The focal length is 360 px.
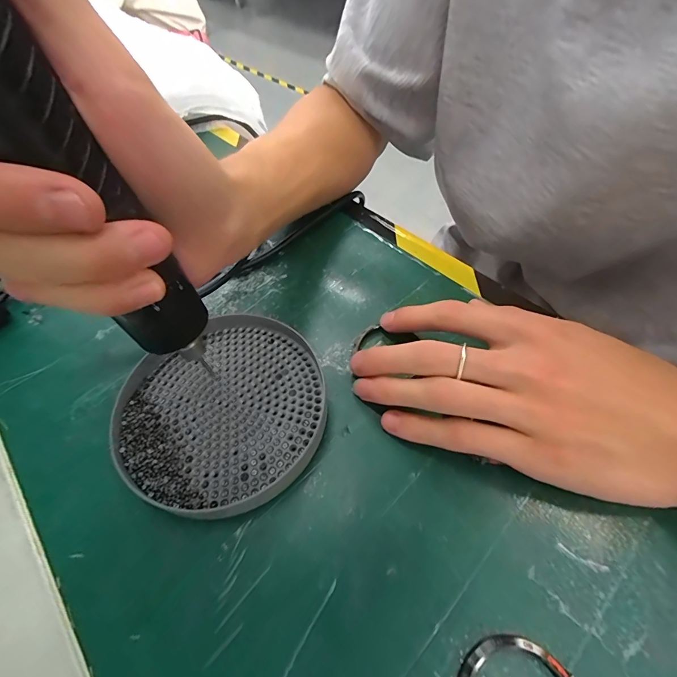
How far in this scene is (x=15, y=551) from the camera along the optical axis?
0.176m

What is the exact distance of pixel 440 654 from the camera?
0.474 feet

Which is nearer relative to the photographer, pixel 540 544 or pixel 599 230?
pixel 540 544

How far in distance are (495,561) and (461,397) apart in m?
0.073

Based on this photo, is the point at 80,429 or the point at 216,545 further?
the point at 80,429

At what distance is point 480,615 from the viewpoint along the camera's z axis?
150 mm

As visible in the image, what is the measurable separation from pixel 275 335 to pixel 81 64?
15.3 centimetres

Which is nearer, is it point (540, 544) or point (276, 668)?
point (276, 668)

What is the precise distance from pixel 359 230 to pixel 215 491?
0.222 metres

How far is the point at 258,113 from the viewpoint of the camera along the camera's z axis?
1.568ft

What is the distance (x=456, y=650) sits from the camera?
0.145m

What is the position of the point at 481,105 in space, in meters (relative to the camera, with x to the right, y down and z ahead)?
(0.103, -0.168, 0.260)

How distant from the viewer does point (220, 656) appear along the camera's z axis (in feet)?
0.484

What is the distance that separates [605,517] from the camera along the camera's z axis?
6.62 inches

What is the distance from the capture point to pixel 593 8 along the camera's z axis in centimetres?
18.3

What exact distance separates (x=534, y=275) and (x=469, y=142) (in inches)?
5.05

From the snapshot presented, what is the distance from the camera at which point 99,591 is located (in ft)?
0.533

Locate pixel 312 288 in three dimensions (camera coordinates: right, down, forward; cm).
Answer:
(-1.9, -3.7, 26.5)

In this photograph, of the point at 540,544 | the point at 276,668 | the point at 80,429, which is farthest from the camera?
the point at 80,429

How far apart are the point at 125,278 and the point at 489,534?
0.185 m

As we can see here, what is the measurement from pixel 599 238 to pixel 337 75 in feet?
0.775

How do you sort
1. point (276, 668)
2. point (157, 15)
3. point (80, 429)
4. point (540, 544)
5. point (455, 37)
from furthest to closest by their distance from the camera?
point (157, 15)
point (455, 37)
point (80, 429)
point (540, 544)
point (276, 668)

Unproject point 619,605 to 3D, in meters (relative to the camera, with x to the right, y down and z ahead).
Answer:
(0.116, 0.110, 0.148)
